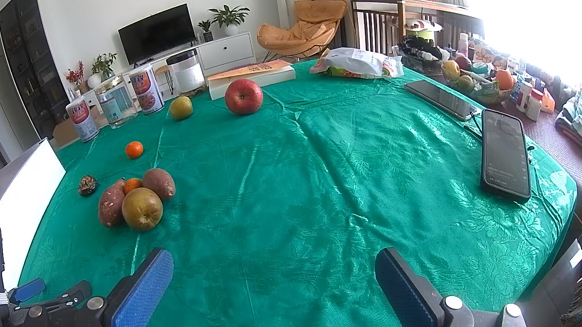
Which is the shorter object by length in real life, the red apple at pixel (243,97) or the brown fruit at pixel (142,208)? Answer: the brown fruit
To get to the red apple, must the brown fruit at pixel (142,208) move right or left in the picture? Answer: right
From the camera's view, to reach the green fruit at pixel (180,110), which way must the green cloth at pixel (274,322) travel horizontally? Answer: left
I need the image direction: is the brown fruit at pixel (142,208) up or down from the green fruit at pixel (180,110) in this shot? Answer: down
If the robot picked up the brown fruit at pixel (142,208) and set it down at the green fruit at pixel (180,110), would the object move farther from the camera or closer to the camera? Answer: farther
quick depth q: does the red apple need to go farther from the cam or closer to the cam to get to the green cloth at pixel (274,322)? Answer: closer
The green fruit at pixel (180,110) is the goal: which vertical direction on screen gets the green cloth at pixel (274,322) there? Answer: up
